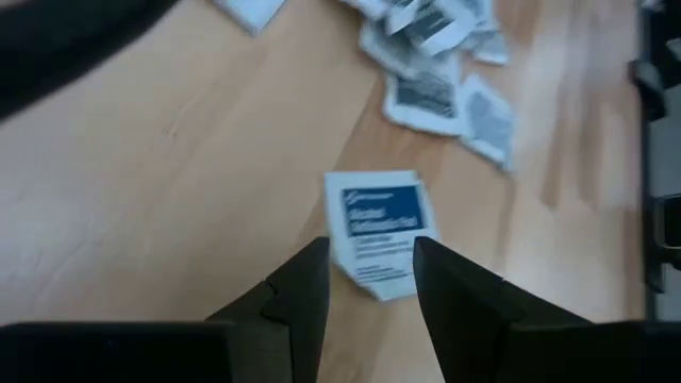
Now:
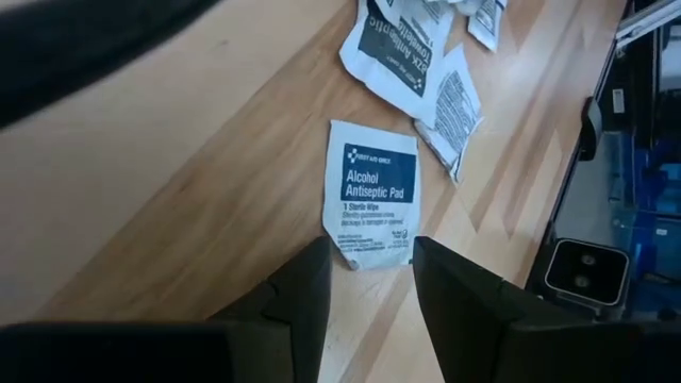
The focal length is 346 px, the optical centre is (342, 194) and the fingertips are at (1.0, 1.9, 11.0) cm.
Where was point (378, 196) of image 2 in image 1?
[388, 227]
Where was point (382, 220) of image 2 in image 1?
[398, 249]
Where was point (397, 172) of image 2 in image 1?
[402, 204]
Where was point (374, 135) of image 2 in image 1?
[369, 177]
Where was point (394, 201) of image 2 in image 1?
[406, 229]
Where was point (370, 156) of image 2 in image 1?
[371, 195]
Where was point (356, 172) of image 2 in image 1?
[360, 211]
